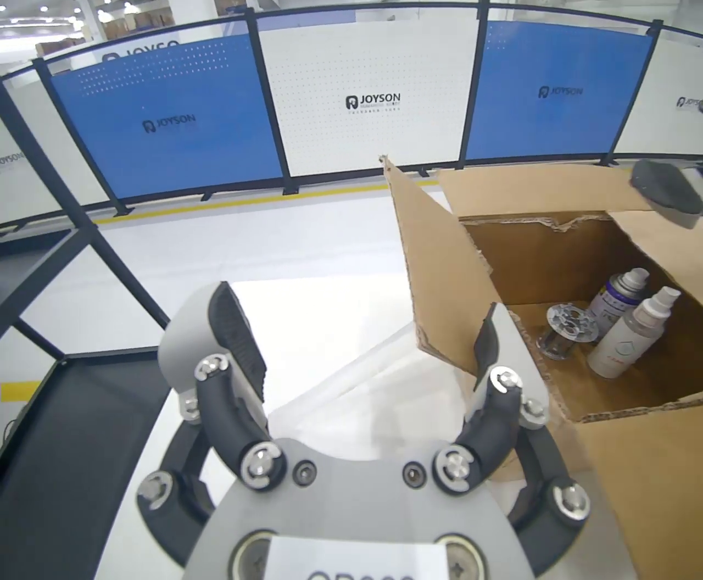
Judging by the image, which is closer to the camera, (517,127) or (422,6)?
(422,6)

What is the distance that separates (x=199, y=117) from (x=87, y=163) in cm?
98.4

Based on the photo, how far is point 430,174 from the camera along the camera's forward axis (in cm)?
225.4

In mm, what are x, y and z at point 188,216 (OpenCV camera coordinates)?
(-1320, -580, 2006)

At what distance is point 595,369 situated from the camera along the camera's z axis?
1.008 ft

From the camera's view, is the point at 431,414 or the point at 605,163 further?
the point at 605,163

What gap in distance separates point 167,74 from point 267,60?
2.163ft

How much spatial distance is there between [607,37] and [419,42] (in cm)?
138.3

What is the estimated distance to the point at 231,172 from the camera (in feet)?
6.78

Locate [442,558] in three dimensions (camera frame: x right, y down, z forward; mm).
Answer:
(16, 50, 45)

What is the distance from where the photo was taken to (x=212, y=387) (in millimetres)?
72

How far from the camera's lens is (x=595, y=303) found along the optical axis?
32.4 centimetres

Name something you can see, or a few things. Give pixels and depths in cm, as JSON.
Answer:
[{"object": "white spray bottle", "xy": [632, 335], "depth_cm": 25.6}, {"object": "purple-labelled spray bottle", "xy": [618, 299], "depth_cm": 28.8}]

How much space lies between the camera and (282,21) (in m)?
1.51

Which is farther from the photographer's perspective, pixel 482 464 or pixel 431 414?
pixel 431 414

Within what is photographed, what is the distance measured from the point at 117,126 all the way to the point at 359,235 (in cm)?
190.4

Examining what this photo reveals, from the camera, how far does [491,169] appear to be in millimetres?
366

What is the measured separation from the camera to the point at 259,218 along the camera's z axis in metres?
1.91
